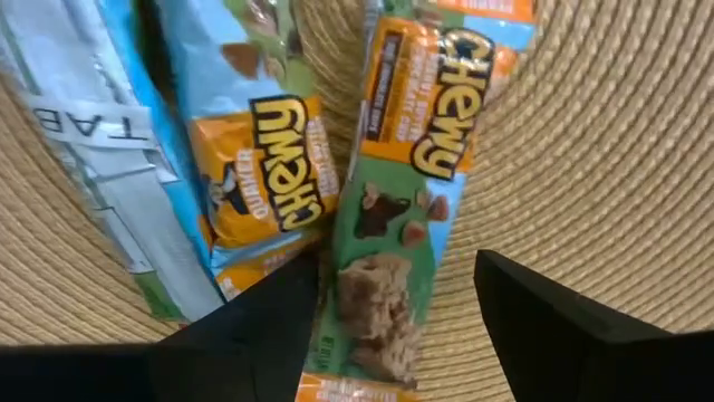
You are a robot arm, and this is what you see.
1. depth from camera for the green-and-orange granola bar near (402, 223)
0.091 m
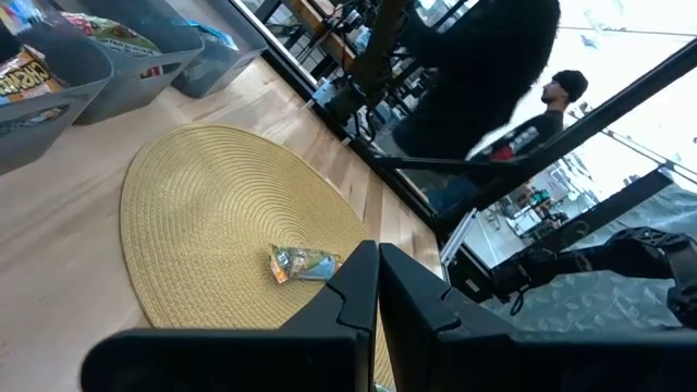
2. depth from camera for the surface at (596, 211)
2.402 m
